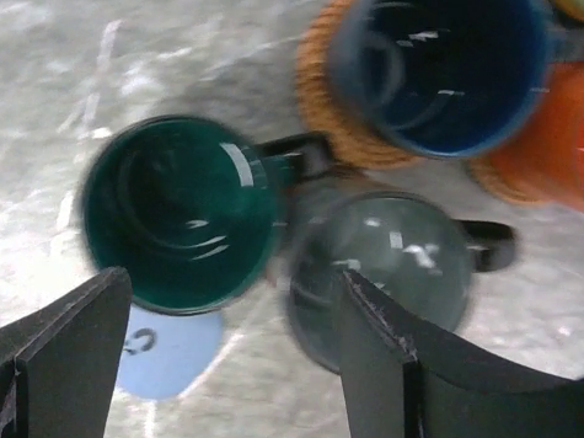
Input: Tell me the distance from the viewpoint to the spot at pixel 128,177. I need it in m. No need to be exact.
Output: The depth is 0.30 metres.
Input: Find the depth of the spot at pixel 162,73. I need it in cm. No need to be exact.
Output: Looks like 30 centimetres.
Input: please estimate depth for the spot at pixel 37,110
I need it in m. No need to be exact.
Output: Around 0.29 metres.
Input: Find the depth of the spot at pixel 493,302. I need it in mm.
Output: That's 368 millimetres.
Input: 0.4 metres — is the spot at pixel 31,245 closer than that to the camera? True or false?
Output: True
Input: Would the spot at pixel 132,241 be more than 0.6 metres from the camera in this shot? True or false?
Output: False
